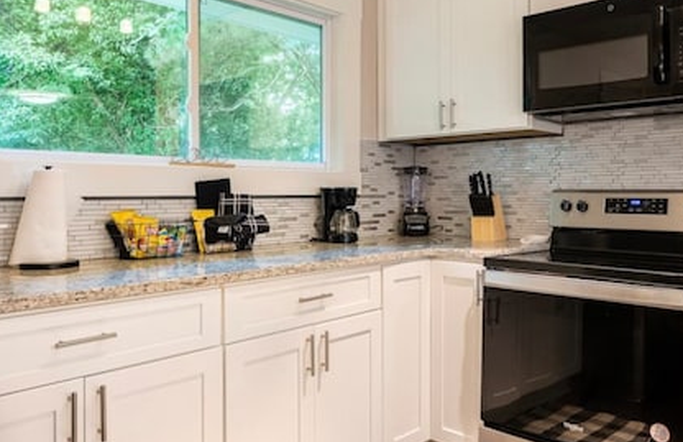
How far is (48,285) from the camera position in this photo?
59.4 inches

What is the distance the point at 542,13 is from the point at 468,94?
0.47 m

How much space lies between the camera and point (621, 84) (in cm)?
197

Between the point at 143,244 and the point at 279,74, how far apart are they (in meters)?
1.08

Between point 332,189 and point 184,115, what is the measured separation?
712mm

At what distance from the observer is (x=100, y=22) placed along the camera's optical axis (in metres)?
2.19

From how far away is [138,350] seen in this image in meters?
1.53

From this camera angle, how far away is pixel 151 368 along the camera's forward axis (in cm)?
156

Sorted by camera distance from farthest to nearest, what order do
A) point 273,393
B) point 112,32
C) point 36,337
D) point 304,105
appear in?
point 304,105, point 112,32, point 273,393, point 36,337

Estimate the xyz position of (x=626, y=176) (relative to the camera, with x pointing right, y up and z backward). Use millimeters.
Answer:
(1179, 183, -2284)

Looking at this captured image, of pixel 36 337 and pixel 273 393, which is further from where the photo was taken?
pixel 273 393

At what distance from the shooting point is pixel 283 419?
1.85 meters

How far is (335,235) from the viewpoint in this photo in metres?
2.63

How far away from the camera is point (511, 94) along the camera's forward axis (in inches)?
93.4

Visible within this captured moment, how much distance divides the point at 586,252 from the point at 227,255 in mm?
1419

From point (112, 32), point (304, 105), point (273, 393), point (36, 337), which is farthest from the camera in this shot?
point (304, 105)

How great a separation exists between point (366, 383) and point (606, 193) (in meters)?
1.22

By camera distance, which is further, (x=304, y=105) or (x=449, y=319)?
(x=304, y=105)

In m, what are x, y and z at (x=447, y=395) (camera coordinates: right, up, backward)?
(0.43, -0.69, -2.29)

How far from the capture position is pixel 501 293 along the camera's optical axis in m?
2.04

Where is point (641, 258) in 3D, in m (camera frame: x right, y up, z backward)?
(1.10, -0.14, -2.03)

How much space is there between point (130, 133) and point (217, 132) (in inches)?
13.8

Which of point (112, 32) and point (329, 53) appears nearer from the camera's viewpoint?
point (112, 32)
